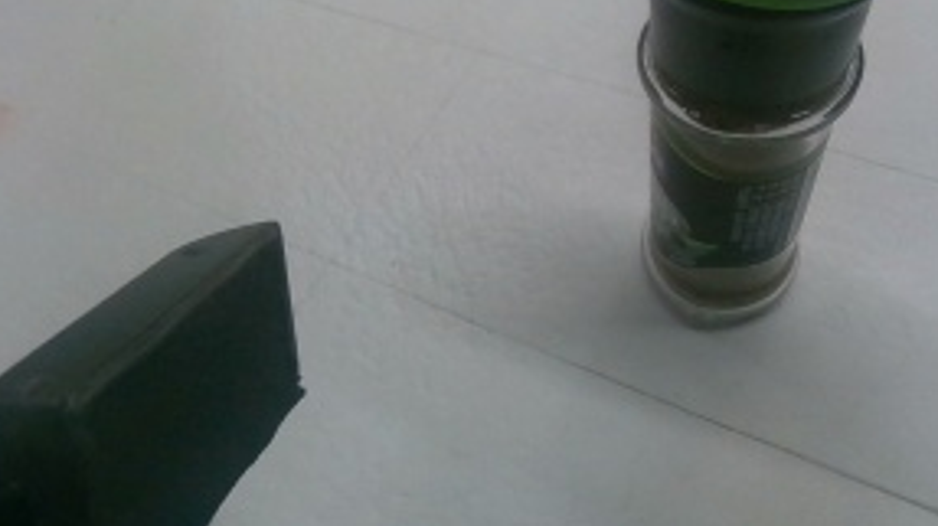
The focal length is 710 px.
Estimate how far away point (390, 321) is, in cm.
19.7
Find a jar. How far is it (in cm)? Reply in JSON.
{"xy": [753, 138], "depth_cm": 12.9}
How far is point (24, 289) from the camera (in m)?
0.213
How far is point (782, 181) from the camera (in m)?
0.142
